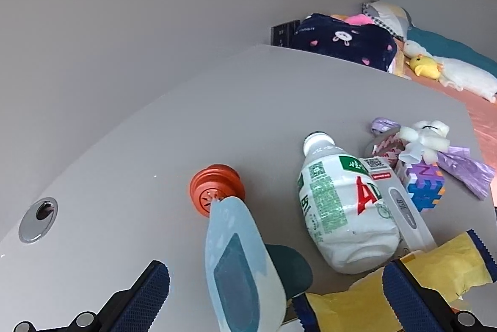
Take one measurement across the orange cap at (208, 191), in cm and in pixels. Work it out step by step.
True size ≈ 4.2 cm
Edge pixels: (191, 200), (239, 176)
Size in pixels = √((239 - 191)² + (200 - 176)²) = 54 px
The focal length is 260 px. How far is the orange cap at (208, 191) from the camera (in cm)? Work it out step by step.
Depth = focal length × true size / size in pixels = 260 × 4.2 / 54 = 20.2 cm
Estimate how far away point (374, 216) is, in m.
0.176
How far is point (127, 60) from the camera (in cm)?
27.5
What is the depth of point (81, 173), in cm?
25.0
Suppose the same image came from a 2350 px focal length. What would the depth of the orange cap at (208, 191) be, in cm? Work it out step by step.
Depth = focal length × true size / size in pixels = 2350 × 4.2 / 54 = 182.8 cm
